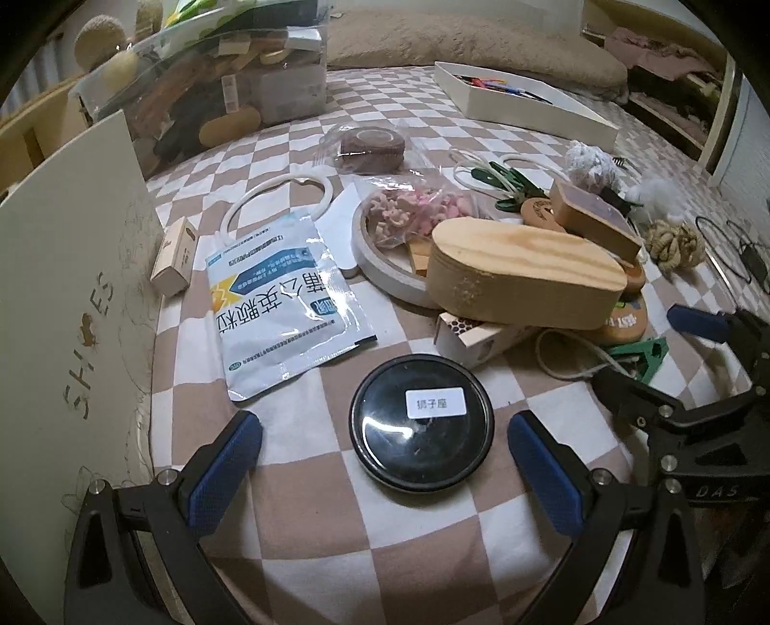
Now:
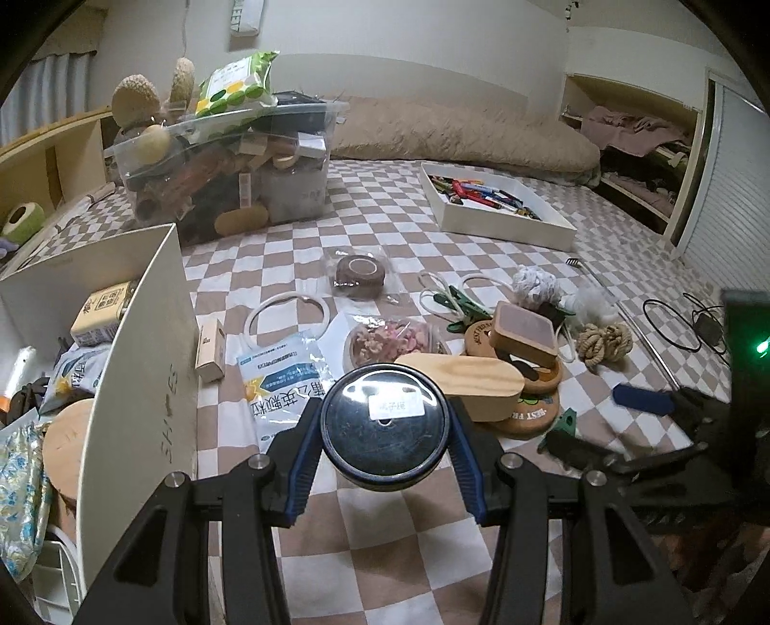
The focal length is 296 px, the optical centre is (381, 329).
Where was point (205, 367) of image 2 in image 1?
[162, 275]
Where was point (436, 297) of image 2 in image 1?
[474, 172]
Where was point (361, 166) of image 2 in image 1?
[367, 72]
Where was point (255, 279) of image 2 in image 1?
[241, 174]
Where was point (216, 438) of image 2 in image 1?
[173, 373]
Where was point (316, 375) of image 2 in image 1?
[312, 263]
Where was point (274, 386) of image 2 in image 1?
[249, 286]
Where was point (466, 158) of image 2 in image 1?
[484, 63]
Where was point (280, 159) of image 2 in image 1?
[269, 55]
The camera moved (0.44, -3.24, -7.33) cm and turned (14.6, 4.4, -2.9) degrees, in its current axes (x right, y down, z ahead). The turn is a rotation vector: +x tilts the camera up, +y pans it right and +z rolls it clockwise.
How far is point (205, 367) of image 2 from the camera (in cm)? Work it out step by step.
In image 1: (162, 275)
Lens distortion: too large to triangulate
Depth ≈ 19.7 cm
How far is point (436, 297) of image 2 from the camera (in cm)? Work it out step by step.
In image 1: (474, 172)
Lens distortion: too large to triangulate
Depth ≈ 30.7 cm
